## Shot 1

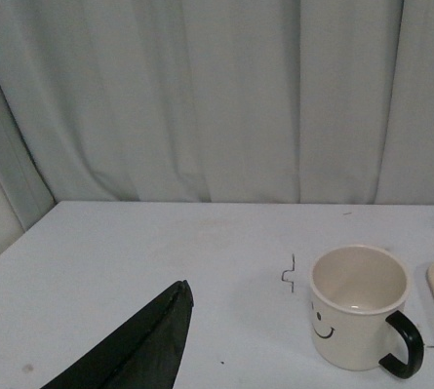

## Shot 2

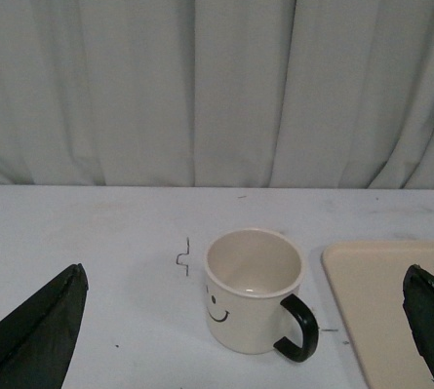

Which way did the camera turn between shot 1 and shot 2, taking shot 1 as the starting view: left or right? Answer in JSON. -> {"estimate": "right"}
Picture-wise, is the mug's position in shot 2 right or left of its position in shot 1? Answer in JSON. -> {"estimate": "left"}
